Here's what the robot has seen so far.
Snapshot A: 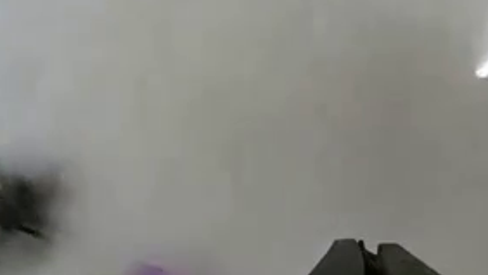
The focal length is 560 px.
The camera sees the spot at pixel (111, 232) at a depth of sixteen centimetres.
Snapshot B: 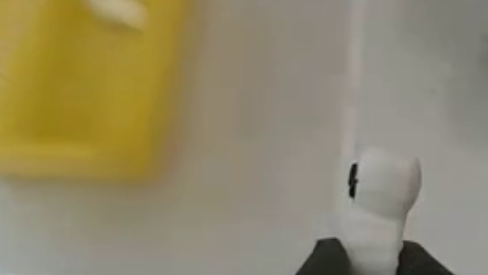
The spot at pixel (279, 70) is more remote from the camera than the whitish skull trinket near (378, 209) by eighteen centimetres.
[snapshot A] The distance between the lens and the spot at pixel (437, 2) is thirteen centimetres.
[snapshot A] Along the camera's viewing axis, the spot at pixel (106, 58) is sixteen centimetres out.
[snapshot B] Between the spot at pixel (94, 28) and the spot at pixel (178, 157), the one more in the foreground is the spot at pixel (178, 157).
